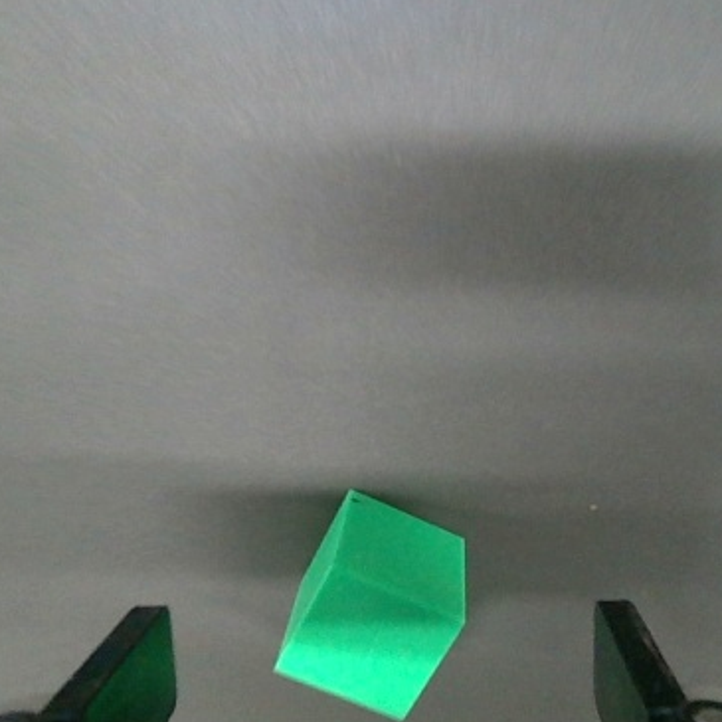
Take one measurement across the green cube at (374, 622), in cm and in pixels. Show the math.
Real span ~ 4.6 cm
Edge pixels: (342, 696), (419, 520)
Apparent span = sqrt((419 - 342)**2 + (696 - 520)**2) = 192 px
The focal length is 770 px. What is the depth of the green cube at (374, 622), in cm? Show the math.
Depth = focal length * real span / apparent span = 770 * 4.6 / 192 = 18.4 cm
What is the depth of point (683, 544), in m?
0.204
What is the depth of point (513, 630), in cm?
21.5
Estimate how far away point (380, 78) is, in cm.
16.5
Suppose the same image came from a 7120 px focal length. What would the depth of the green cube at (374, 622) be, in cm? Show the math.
Depth = focal length * real span / apparent span = 7120 * 4.6 / 192 = 170.6 cm
